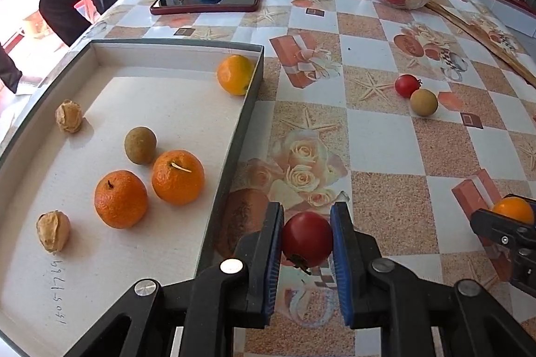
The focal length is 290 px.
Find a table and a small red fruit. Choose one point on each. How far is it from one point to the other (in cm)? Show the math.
Table: pixel (387, 148), depth ≈ 22.9 cm
Small red fruit: pixel (306, 237), depth ≈ 10.0 cm
Difference in the image plane ≈ 7.2 cm
Depth difference = 22.9 - 10.0 = 12.9 cm
Straight-line distance = sqrt(difference in the image plane^2 + depth difference^2) = sqrt(7.2^2 + 12.9^2) = 14.8 cm
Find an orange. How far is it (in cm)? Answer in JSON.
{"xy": [513, 209], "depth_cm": 15.1}
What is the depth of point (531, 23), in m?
1.674
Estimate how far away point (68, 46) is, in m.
1.003
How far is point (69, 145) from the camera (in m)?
0.189
